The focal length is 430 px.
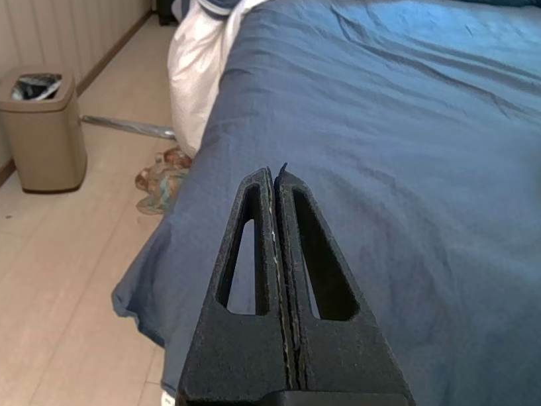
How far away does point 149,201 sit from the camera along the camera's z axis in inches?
45.09

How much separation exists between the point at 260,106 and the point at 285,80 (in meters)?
0.08

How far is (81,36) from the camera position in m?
1.42

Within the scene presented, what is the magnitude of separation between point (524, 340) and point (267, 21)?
59.4 cm

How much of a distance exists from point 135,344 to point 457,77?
74.9 cm

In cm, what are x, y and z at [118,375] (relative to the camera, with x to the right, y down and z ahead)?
(-29.2, 33.0, 79.9)

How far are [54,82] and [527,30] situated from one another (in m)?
1.08

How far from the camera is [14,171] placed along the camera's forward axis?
1.15 meters

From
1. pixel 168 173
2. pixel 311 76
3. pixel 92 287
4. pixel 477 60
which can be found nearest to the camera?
pixel 311 76

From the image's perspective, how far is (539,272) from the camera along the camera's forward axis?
1.297 ft

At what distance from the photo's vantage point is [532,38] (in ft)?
2.78

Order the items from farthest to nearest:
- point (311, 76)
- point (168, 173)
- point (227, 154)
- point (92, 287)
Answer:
1. point (168, 173)
2. point (92, 287)
3. point (311, 76)
4. point (227, 154)

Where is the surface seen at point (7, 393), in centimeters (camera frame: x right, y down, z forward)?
(-48.2, 34.9, 74.5)

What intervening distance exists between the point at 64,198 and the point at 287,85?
0.81m

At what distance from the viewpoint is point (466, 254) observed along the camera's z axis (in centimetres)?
39.5

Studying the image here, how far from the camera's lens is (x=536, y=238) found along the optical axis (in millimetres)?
418

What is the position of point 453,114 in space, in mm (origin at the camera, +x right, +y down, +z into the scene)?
(231, -113, 564)

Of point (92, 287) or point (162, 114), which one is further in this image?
point (162, 114)

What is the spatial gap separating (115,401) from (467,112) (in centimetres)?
74.8

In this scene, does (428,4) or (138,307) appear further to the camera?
(428,4)

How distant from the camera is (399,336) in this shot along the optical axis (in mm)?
406

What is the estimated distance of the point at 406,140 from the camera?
0.49m
